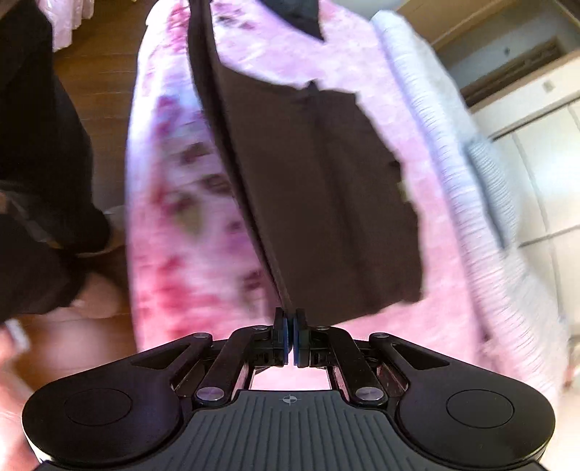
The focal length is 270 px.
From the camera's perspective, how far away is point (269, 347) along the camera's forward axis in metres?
0.092

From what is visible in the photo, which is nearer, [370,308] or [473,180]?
[370,308]

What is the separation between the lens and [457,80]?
1475 millimetres

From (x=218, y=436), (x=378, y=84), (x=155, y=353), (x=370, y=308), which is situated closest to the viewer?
(x=218, y=436)

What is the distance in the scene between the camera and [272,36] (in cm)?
44.0

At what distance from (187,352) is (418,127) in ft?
2.873

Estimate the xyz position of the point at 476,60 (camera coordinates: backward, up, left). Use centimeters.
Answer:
(-127.3, 148.2, -146.5)

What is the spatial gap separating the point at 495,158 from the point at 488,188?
11.8 cm

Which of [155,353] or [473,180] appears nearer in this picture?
[155,353]

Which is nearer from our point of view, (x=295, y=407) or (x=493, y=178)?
(x=295, y=407)

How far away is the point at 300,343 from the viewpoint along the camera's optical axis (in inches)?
3.75

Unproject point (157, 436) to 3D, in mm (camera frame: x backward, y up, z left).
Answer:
(-41, -37, 26)

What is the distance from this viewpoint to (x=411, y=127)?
26.50 inches

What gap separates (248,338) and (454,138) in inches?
35.59

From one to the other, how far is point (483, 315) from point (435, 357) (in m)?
0.859

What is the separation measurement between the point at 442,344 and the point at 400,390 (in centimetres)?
60.3

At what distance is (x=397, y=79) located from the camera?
73.8cm

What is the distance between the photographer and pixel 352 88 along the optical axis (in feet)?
1.823

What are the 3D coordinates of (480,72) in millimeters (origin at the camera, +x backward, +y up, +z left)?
(-1313, 1393, -1503)

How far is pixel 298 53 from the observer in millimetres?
475

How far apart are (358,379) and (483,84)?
2.382 m

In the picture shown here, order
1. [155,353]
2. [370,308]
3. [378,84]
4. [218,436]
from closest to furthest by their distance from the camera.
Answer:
1. [218,436]
2. [155,353]
3. [370,308]
4. [378,84]

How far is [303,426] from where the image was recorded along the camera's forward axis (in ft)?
0.156
